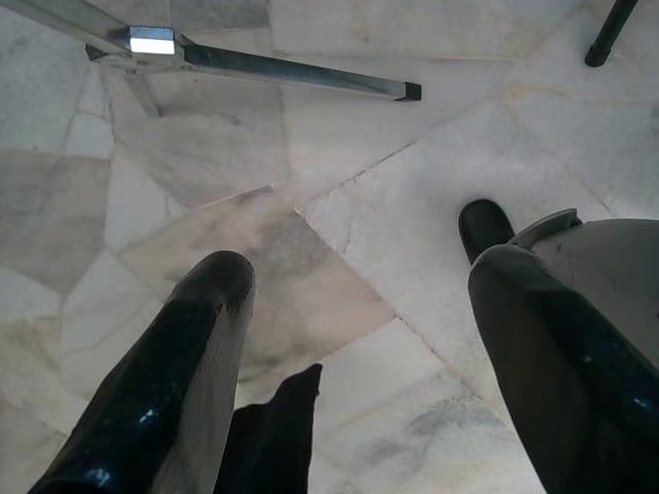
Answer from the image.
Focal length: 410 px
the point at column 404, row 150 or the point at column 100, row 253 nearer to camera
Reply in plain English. The point at column 404, row 150 is closest.
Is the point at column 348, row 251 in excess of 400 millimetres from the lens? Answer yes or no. Yes
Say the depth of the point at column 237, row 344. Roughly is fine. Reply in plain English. It's 87 millimetres away.
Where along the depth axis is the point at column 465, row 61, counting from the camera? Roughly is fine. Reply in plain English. About 570 millimetres from the camera.
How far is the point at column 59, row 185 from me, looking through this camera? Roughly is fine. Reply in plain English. I'd estimate 738 millimetres.
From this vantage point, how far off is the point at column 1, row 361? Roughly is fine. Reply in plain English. The camera is 853 millimetres from the point at column 1, row 361.
